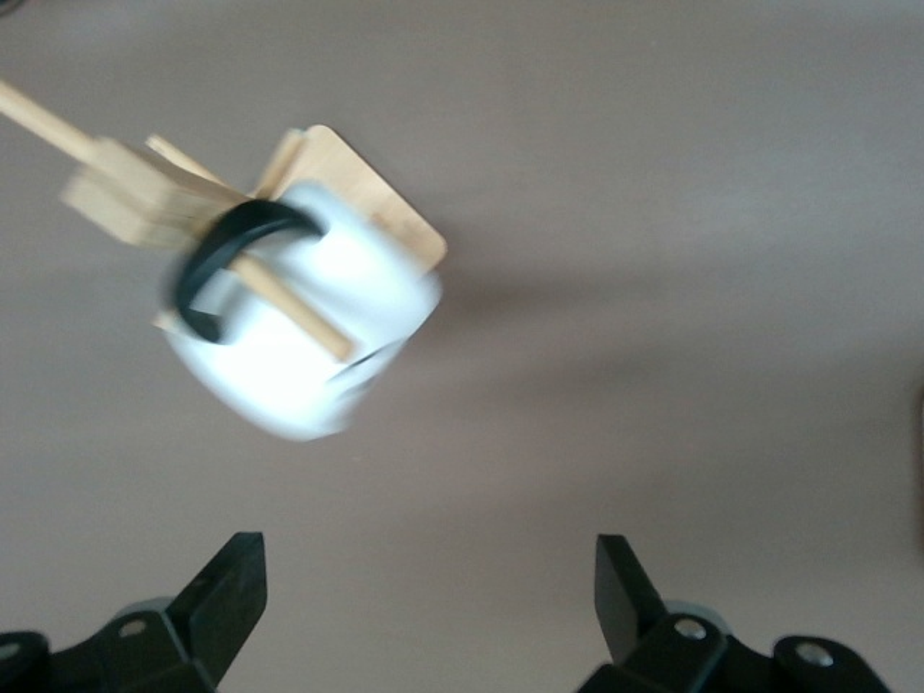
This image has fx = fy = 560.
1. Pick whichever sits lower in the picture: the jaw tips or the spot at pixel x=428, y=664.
The spot at pixel x=428, y=664 is lower in the picture.
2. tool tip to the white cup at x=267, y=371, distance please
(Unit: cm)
Around 12.0cm to the white cup at x=267, y=371.
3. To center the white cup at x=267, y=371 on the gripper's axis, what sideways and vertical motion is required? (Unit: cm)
Move the gripper 7.6cm left and 4.7cm up.
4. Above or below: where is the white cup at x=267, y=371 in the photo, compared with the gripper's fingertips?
In the photo, the white cup at x=267, y=371 is above the gripper's fingertips.
